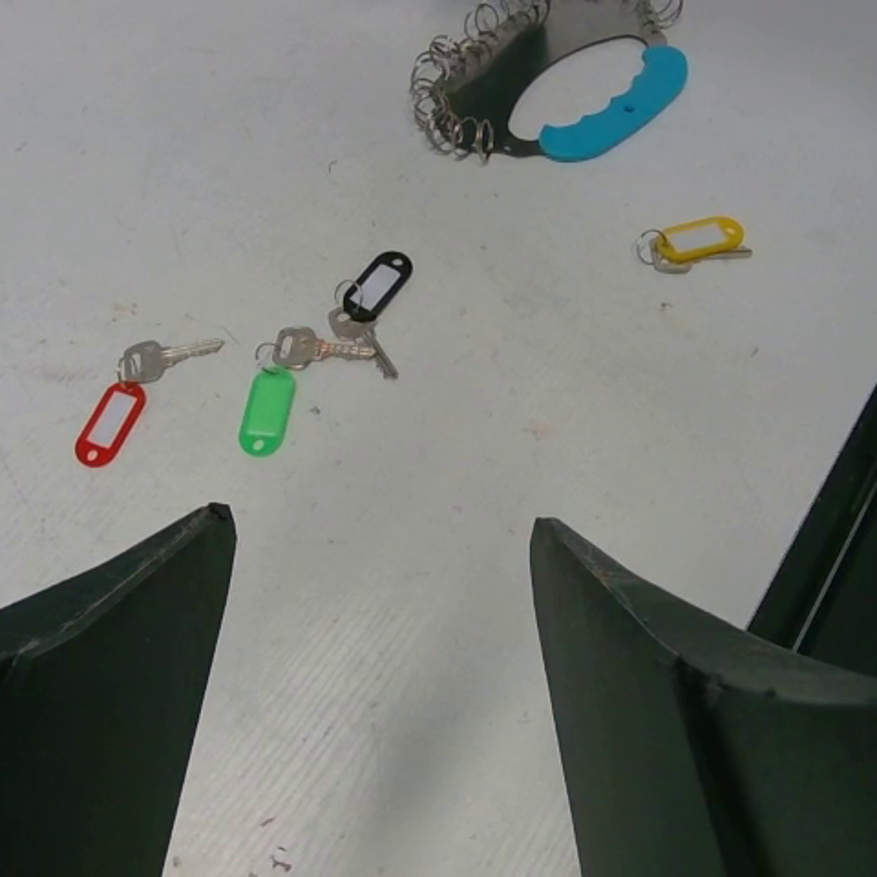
With a gradient filter shading the lower part of the frame, which of the green key at column 273, row 388 or the blue segment receives heavier shading?
Answer: The green key.
Seen from the wrist camera, if the arm fetches the yellow tag at column 691, row 242 and brings it back to the gripper's starting point, is the trip back a move to the left?
Answer: Yes.
If the green key at column 273, row 388 and the blue segment swapped places, would the green key at column 273, row 388 end up farther right in the picture?
Answer: Yes.
Which sits closer to the frame's left border: the blue segment or the green key at column 273, row 388?
Answer: The green key.
Treating the picture as a map oriented with north at the top, which is further south: the blue segment or the yellow tag at column 691, row 242?
Answer: The yellow tag.
